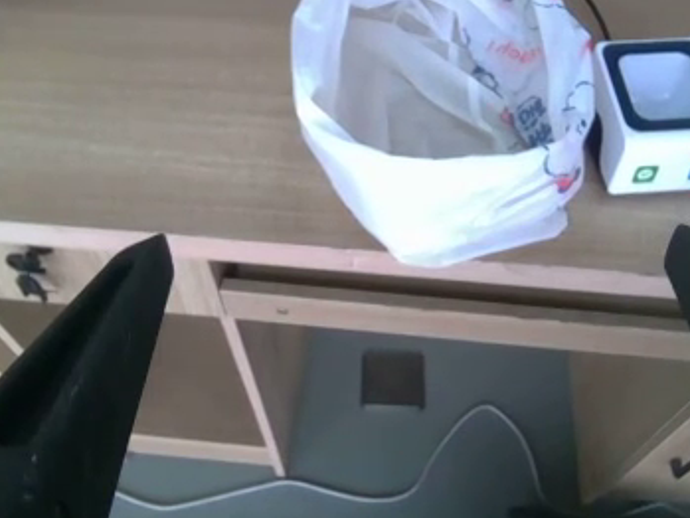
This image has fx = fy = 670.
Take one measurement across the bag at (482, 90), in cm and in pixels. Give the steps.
True size ~ 21.2 cm
Endpoints: (293, 90), (594, 90)
Apparent size = 594 - 293 = 301 px
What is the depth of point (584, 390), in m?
1.110
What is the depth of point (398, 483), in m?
1.098
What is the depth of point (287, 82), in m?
0.595
